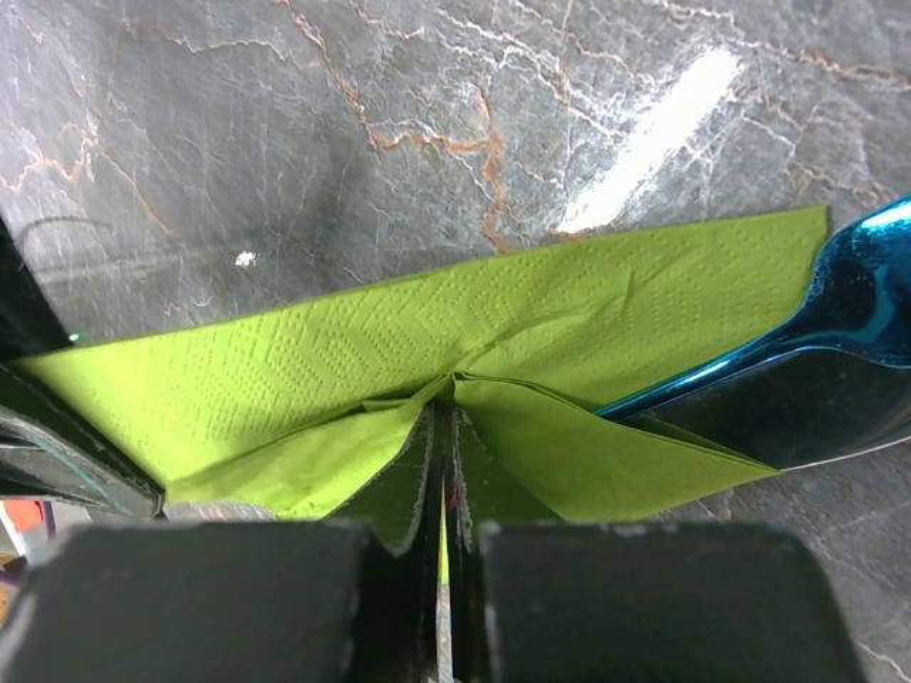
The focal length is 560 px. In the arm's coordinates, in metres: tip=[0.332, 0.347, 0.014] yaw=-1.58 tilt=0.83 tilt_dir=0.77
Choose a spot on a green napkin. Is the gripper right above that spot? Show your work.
Green napkin: pixel (274, 409)
Where the gripper would land: (457, 413)
Gap right in the picture ~ -0.037 m
Gap up in the picture ~ 0.003 m
Picture right, in the arm's axes = (cos(yaw), sin(yaw)) = (cos(-1.58), sin(-1.58)) = (-0.009, -1.000)
Picture up, in the arm's axes = (-sin(yaw), cos(yaw)) = (1.000, -0.009)
Move = gap right * picture right + gap up * picture up = -0.037 * (-0.009, -1.000) + 0.003 * (1.000, -0.009) = (0.003, 0.037) m
Goal = tip + move = (0.332, 0.347) + (0.003, 0.037) = (0.335, 0.384) m
Distance to move = sqrt(0.003**2 + 0.037**2) = 0.037 m
Lined up (within 0.02 m)? 0.037 >= 0.02, so no
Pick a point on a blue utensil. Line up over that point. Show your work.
Blue utensil: pixel (856, 309)
Where the gripper would land: (457, 413)
Gap right in the picture ~ 0.084 m
Gap up in the picture ~ 0.043 m
Picture right, in the arm's axes = (cos(yaw), sin(yaw)) = (cos(-1.58), sin(-1.58)) = (-0.009, -1.000)
Picture up, in the arm's axes = (-sin(yaw), cos(yaw)) = (1.000, -0.009)
Move = gap right * picture right + gap up * picture up = 0.084 * (-0.009, -1.000) + 0.043 * (1.000, -0.009) = (0.042, -0.084) m
Goal = tip + move = (0.332, 0.347) + (0.042, -0.084) = (0.374, 0.263) m
Distance to move = sqrt(0.042**2 + (-0.084)**2) = 0.094 m
Already lined up (within 0.02 m)? 0.094 >= 0.02, so no
